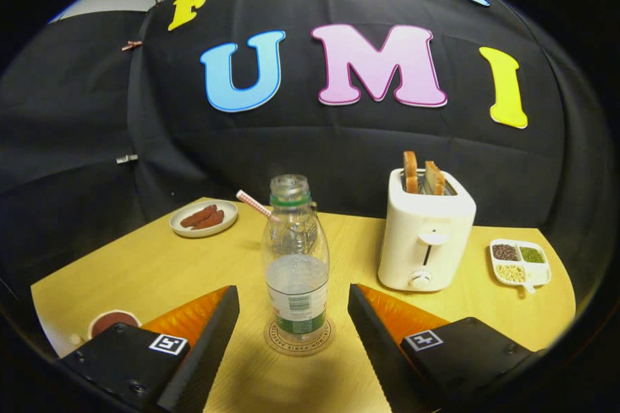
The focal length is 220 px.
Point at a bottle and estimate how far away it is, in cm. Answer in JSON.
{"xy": [295, 254], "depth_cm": 15.7}
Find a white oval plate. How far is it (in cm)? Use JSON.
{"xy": [231, 211], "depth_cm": 61.2}
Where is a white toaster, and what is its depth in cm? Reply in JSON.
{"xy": [429, 220], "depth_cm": 23.3}
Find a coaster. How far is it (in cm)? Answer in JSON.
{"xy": [283, 345], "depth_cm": 20.6}
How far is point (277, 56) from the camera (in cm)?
53.5
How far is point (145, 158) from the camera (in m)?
0.892
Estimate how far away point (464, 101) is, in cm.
39.4
